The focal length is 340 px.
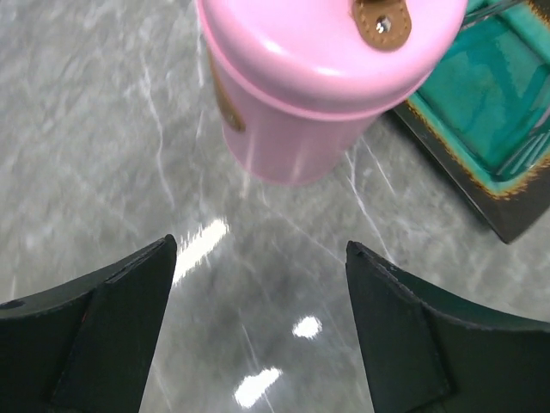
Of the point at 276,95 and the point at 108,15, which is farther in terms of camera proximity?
the point at 108,15

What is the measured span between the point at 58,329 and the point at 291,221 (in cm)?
20.8

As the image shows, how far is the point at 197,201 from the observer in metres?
0.264

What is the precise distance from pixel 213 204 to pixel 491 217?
0.216 metres

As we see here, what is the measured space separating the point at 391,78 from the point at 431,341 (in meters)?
0.091

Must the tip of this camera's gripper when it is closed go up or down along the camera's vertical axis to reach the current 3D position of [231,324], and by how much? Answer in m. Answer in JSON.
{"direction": "down", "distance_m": 0.069}

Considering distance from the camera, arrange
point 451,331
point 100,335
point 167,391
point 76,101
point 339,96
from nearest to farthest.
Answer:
1. point 451,331
2. point 100,335
3. point 339,96
4. point 167,391
5. point 76,101

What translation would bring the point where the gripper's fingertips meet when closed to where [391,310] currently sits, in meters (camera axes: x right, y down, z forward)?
(0.039, 0.011, -0.055)

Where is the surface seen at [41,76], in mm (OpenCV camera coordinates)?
(-187, -107, 268)

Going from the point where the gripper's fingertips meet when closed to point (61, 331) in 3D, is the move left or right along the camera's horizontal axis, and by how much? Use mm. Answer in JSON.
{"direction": "left", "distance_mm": 40}

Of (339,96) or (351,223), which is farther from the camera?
(351,223)

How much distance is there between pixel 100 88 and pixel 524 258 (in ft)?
1.250

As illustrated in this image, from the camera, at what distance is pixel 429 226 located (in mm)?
279

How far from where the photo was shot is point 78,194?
0.842 ft

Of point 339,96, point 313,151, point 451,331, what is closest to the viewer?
point 451,331

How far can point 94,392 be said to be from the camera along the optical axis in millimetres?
85

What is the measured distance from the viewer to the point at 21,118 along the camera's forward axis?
0.262 metres

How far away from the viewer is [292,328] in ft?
0.841

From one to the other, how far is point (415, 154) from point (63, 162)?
0.941 feet

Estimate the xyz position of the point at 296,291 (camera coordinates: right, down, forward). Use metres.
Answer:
(0.017, 0.064, 0.261)

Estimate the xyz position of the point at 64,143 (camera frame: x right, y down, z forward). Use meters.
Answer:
(-0.165, -0.051, 0.262)

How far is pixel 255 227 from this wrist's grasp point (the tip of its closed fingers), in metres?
0.117

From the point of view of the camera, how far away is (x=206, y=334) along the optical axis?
0.250 m

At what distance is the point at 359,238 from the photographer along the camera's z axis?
272 mm

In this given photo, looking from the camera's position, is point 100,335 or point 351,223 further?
point 351,223

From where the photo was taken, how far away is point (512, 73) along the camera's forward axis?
11.69 inches

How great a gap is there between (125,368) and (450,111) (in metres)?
0.300
